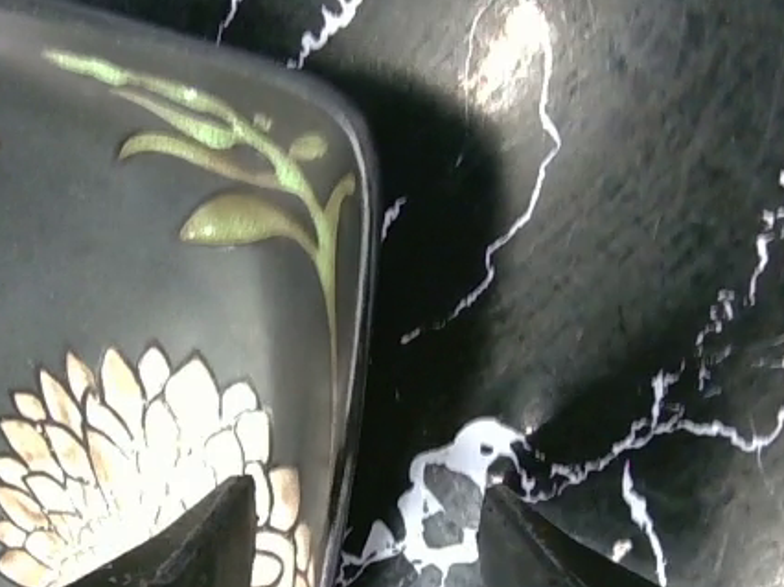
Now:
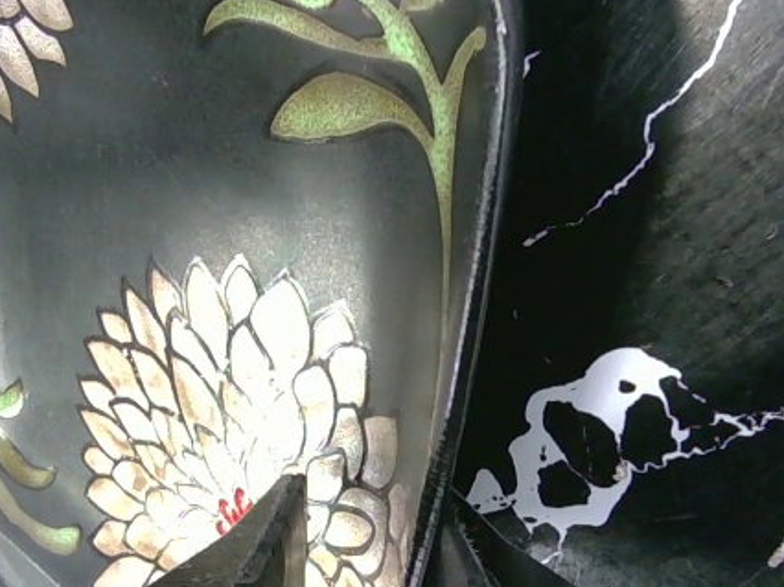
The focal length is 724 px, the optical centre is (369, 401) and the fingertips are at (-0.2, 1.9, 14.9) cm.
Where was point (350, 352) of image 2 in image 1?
[255, 417]
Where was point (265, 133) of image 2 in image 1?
[175, 239]
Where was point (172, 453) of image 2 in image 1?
[87, 519]
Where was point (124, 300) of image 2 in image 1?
[38, 381]
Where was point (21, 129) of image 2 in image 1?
out of view
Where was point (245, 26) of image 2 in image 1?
[157, 156]
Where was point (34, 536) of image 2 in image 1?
out of view
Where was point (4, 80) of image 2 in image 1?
out of view
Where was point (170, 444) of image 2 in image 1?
[85, 511]
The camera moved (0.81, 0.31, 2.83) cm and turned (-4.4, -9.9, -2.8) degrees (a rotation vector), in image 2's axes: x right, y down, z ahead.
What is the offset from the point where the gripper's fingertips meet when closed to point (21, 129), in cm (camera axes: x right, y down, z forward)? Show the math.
Same point in image 1: out of view, so can't triangulate
Depth: about 17.8 cm
Right of the camera: about -8.7 cm
Down from the camera: about -6.8 cm
From the fingertips = (right, down, depth) - fingertips = (-8.7, -6.8, 17.8) - (-0.2, 1.9, 14.9) = (-8.5, -8.7, 2.9) cm
Between the fingers? no
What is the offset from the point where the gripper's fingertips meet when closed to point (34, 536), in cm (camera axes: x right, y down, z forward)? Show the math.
Same point in image 1: out of view, so can't triangulate
Depth: about 24.1 cm
Right of the camera = (x - centre x) * depth / focal length = (34 - 369) * 24.1 / 724 = -11.2 cm
Down from the camera = (y - centre y) * depth / focal length = (536 - 401) * 24.1 / 724 = 4.5 cm
From the fingertips = (right, down, depth) - fingertips = (-11.2, 4.5, 24.1) - (-0.2, 1.9, 14.9) = (-11.0, 2.6, 9.2) cm
Between the fingers? no
